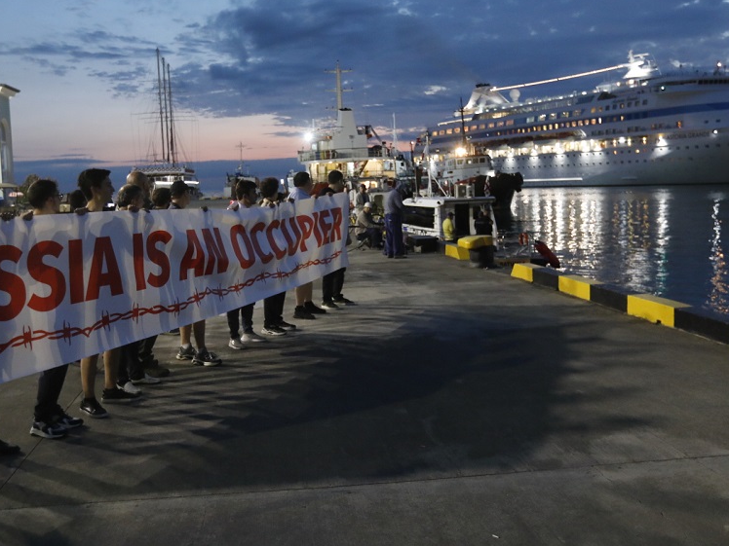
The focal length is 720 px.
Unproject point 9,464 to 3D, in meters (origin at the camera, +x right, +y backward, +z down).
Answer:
(-2.21, -4.34, 1.19)

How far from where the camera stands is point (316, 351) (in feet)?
24.0

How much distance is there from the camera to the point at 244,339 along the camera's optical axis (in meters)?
7.98

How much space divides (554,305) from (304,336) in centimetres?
365

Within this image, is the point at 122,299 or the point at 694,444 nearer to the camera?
the point at 694,444

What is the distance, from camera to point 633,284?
60.4 feet

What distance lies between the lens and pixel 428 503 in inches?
148

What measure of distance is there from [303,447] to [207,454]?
615 millimetres

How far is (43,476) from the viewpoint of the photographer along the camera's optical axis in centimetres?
415

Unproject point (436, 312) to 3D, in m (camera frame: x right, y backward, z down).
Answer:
(0.92, -9.39, 0.52)

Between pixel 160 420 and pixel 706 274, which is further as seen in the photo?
pixel 706 274

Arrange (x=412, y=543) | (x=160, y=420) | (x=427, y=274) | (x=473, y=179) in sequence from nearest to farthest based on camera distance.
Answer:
(x=412, y=543) < (x=160, y=420) < (x=427, y=274) < (x=473, y=179)

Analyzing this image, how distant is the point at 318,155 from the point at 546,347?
37.5m

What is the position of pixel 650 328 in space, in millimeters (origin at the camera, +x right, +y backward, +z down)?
(3155, -8141, 617)

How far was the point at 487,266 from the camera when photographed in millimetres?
14376

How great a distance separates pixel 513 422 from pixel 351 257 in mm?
12483

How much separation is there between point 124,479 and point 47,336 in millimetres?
1257

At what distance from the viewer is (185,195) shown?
6932 mm

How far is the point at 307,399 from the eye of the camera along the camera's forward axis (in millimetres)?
5667

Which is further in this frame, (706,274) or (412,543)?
(706,274)

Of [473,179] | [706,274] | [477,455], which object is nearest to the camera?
[477,455]

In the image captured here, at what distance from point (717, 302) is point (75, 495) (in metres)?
15.2

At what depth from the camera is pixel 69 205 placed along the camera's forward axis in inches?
262
